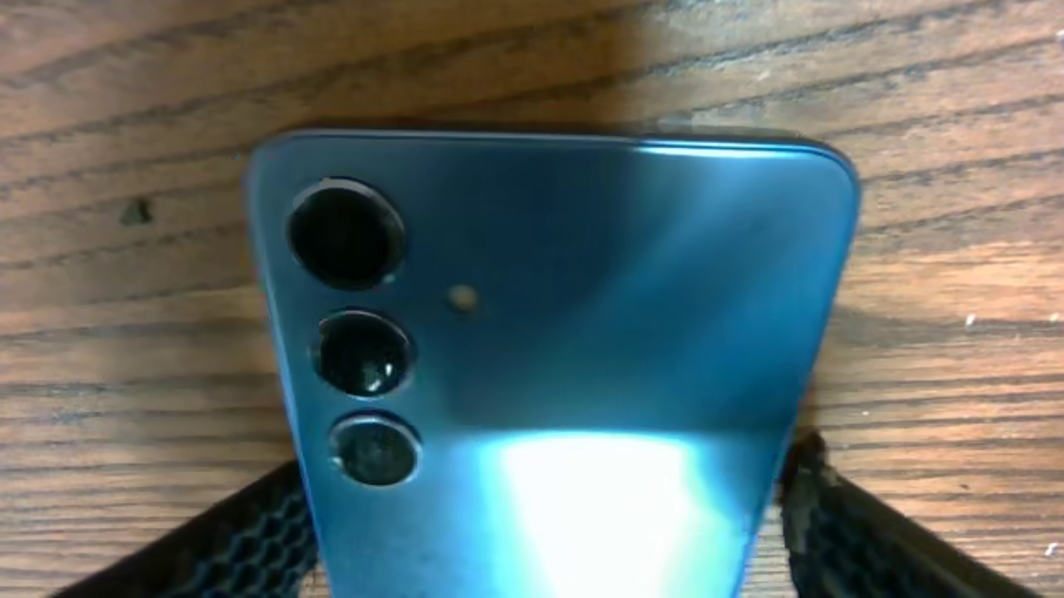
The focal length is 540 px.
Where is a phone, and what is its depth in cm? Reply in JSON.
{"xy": [549, 293], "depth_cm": 7.1}
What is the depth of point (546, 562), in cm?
9.2
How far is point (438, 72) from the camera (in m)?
0.065
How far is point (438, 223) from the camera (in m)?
0.067
